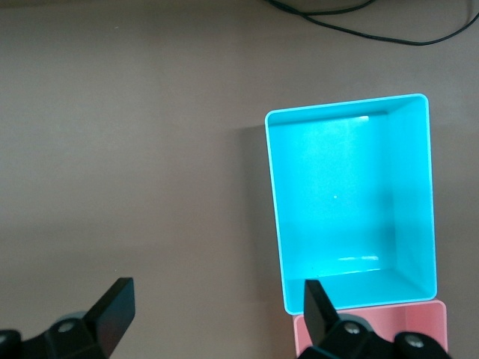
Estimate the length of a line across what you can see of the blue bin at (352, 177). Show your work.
Actual span ≈ 25.1 cm
Opposite edges: (275, 212), (432, 196)
Span in pixels = √((432 − 275)² + (212 − 196)²) = 158 px
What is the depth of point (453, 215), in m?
0.539
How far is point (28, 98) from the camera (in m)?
0.523
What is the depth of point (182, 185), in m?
0.536
